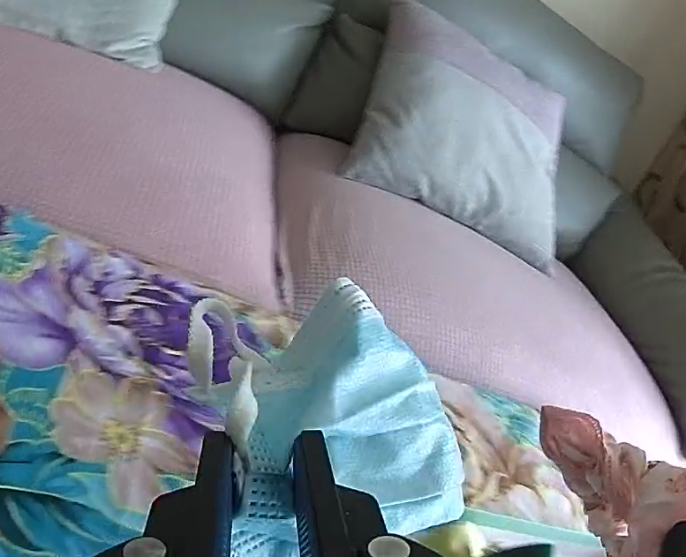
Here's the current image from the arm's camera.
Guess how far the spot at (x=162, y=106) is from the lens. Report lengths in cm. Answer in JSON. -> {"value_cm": 62.9}
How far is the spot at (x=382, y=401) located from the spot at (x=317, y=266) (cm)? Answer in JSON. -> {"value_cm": 43.6}
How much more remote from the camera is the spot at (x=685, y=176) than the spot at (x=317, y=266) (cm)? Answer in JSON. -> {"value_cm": 84.0}
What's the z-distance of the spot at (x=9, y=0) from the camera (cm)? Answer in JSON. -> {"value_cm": 58.3}
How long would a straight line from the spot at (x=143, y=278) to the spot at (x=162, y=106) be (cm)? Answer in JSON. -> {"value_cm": 34.1}
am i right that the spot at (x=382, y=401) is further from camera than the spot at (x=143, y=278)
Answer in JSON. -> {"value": false}
